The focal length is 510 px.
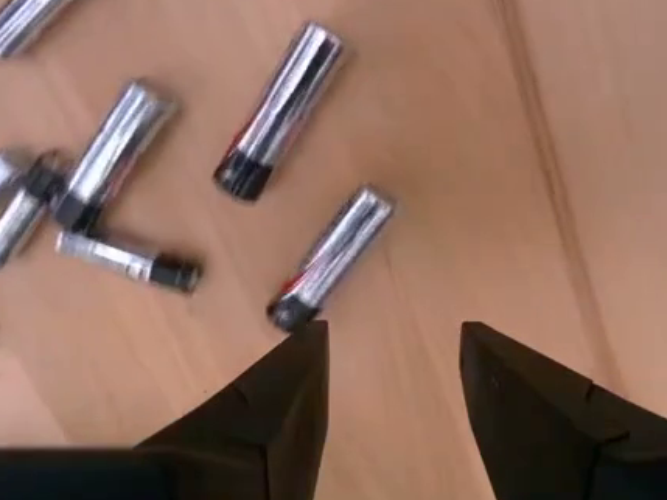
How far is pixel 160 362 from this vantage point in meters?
0.175

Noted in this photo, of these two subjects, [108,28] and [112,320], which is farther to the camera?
[112,320]

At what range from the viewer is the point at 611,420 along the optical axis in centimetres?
6.1

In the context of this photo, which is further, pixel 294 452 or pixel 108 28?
pixel 108 28

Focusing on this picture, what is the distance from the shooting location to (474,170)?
5.31 inches

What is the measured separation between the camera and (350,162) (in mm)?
141

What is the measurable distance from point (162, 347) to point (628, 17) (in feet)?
0.543

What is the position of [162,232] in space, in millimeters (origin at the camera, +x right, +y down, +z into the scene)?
(-53, -5, 158)

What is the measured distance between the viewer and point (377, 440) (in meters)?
0.169

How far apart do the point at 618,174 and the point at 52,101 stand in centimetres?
16.1

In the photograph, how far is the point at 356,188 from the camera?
14.3 centimetres

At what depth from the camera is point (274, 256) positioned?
15.4 centimetres

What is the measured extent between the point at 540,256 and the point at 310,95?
7.7cm

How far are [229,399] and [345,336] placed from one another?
0.092 m

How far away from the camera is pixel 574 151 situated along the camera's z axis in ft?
0.421

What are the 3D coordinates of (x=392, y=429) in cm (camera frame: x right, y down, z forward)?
(2.0, 6.0, 16.6)

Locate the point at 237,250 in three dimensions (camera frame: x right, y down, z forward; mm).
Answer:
(-29, 0, 156)

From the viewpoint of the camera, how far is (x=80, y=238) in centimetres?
15.4

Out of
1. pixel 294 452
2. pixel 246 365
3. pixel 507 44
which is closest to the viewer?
pixel 294 452

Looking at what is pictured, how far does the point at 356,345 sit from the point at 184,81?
93mm

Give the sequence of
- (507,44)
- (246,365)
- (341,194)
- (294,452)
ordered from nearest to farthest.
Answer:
(294,452), (507,44), (341,194), (246,365)

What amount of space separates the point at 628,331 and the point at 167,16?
156 millimetres
